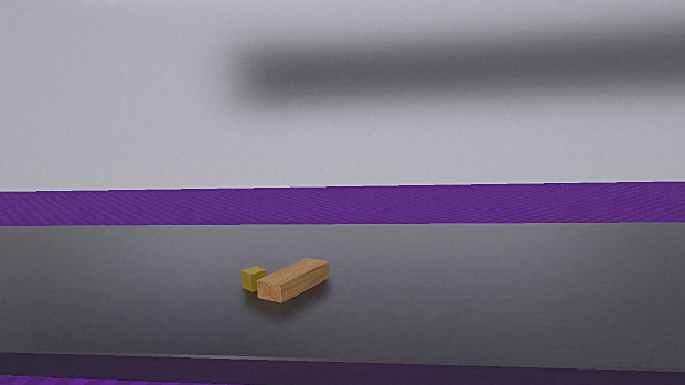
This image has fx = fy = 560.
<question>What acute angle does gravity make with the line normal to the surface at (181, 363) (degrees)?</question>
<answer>89</answer>
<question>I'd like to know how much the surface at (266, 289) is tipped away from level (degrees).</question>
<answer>90</answer>
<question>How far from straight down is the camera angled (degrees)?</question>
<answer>80</answer>
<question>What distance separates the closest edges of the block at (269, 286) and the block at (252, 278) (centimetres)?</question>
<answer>1.4</answer>
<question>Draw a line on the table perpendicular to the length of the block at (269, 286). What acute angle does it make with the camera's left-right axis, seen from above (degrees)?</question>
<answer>33</answer>
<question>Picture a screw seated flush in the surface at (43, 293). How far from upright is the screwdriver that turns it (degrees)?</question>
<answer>0</answer>
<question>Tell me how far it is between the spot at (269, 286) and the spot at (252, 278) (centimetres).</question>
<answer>4.2</answer>
